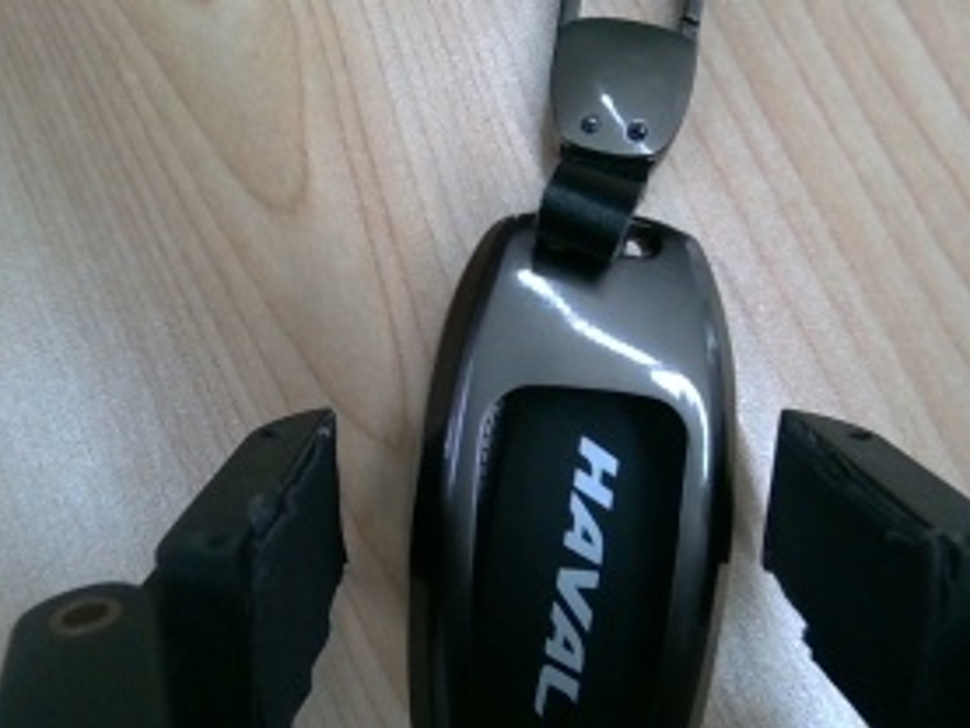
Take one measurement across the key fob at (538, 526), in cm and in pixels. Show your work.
Physical size ≈ 3.5 cm
Endpoints: (414, 526), (730, 526)
Size in the image = 730 - 414 = 316 px
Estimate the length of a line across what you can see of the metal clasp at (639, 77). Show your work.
Physical size ≈ 1.9 cm
Endpoints: (556, 68), (692, 83)
Size in the image = √((692 - 556)² + (83 - 68)²) = 137 px
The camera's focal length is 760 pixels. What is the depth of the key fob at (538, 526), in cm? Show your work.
Depth = focal length × physical size / size in the image = 760 × 3.5 / 316 = 8.4 cm
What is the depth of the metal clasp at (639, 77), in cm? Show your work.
Depth = focal length × physical size / size in the image = 760 × 1.9 / 137 = 10.5 cm
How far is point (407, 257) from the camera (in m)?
0.115
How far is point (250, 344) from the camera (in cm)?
11.4
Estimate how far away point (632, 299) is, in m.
0.085
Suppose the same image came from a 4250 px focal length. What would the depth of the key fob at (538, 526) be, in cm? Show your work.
Depth = focal length × physical size / size in the image = 4250 × 3.5 / 316 = 47.1 cm
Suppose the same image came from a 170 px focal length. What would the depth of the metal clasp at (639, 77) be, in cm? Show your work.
Depth = focal length × physical size / size in the image = 170 × 1.9 / 137 = 2.4 cm
